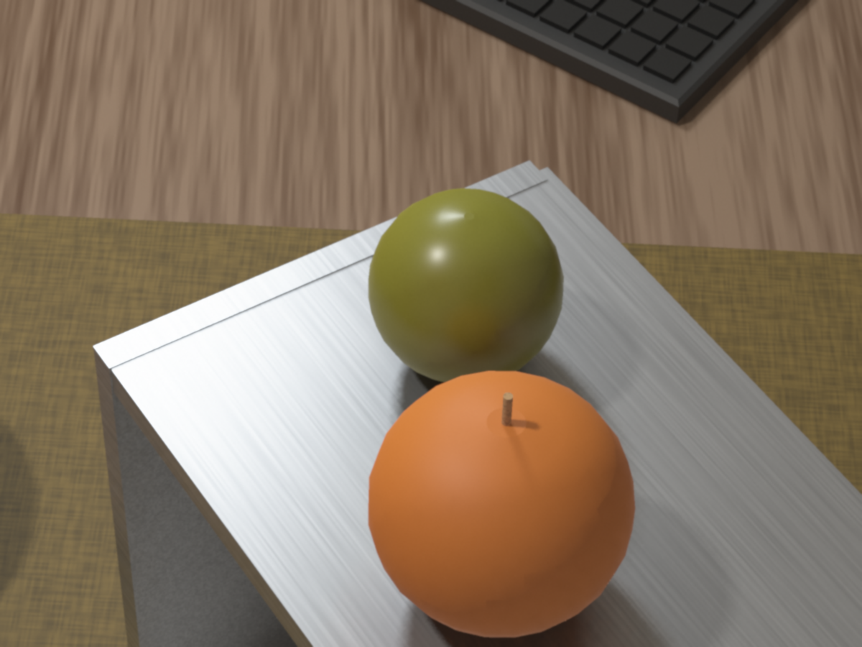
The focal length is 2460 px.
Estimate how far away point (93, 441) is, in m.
0.980
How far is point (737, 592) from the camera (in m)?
0.675
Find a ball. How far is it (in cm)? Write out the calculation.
Pixel: (465, 285)
Endpoints: (368, 298), (561, 268)
Span in the image = √((561 − 368)² + (298 − 268)²) = 195 px
Real span ≈ 5.6 cm
Depth = focal length × real span ÷ span in the image = 2460 × 5.6 ÷ 195 = 70.6 cm
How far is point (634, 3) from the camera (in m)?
1.150
